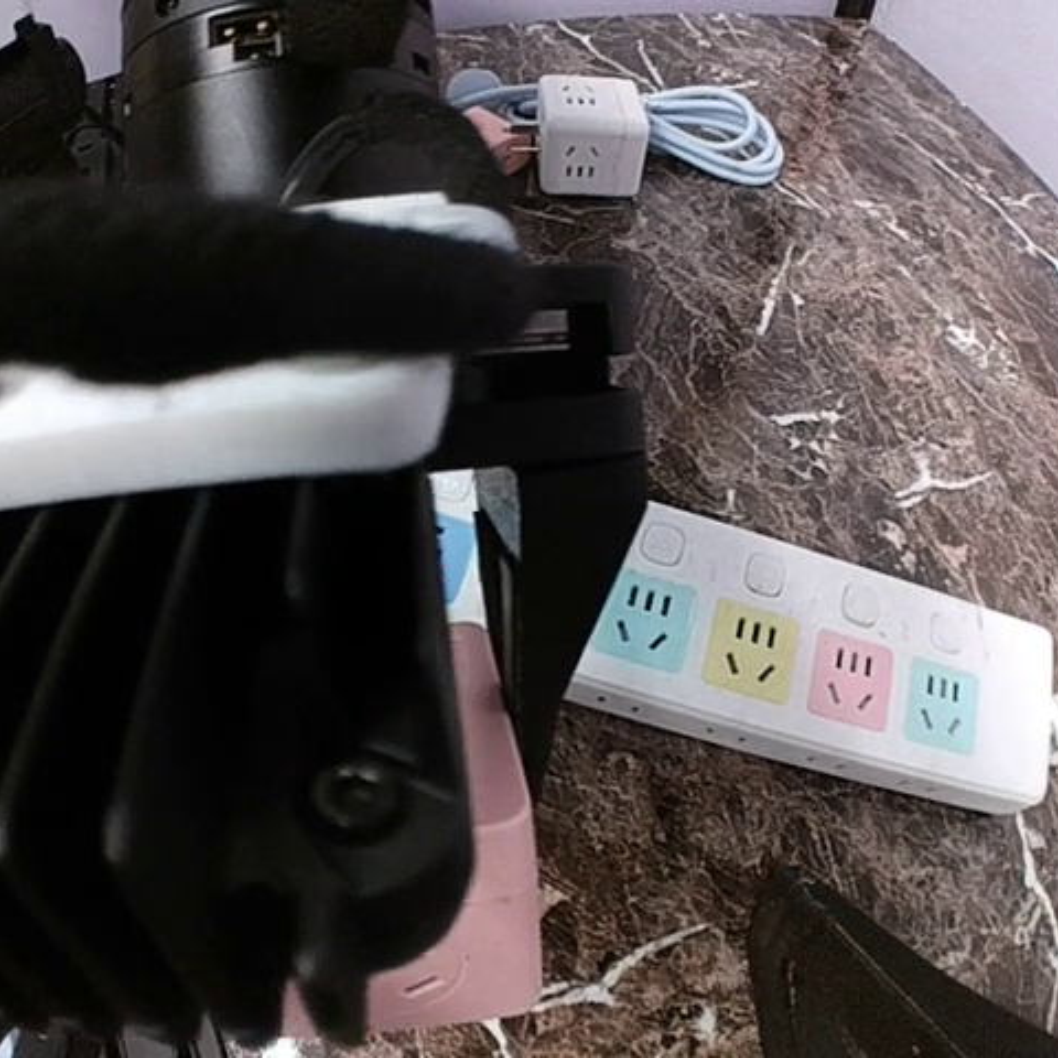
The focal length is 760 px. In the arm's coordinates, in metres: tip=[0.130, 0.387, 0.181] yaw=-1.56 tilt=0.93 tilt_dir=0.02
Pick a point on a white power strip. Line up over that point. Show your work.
White power strip: at (741, 640)
Going straight down, the gripper lands at: (447, 903)
Gap right in the image ~ 0.107 m
Gap up in the image ~ 0.086 m
Image right, in the arm's axes = (cos(yaw), sin(yaw)) = (cos(-1.56), sin(-1.56)) = (0.011, -1.000)
Image up, in the arm's axes = (-sin(yaw), cos(yaw)) = (1.000, 0.011)
Move = gap right * image right + gap up * image up = 0.107 * (0.011, -1.000) + 0.086 * (1.000, 0.011) = (0.087, -0.106) m
Target = tip + move = (0.130, 0.387) + (0.087, -0.106) = (0.217, 0.281) m
Distance to move = sqrt(0.087**2 + (-0.106)**2) = 0.137 m
Lined up before the move (within 0.02 m)? 0.137 >= 0.02, so no
